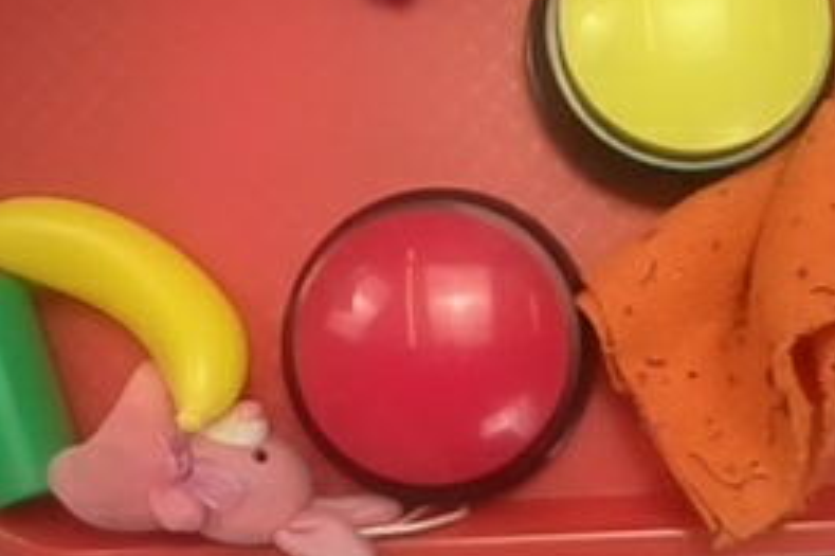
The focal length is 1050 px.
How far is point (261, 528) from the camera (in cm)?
27.2
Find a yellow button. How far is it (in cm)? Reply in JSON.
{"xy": [690, 30], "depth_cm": 26.9}
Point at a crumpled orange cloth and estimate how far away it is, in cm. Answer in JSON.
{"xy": [782, 319], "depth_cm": 24.9}
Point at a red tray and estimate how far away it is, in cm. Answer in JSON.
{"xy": [195, 81], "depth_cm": 30.1}
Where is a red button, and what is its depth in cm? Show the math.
Location: (436, 344)
Endpoints: (436, 195), (436, 494)
Span in the image = 494 - 195 = 299 px
Real span ≈ 7.8 cm
Depth = focal length * real span / span in the image = 1050 * 7.8 / 299 = 27.4 cm
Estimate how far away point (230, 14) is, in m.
0.303
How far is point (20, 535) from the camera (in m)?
0.280
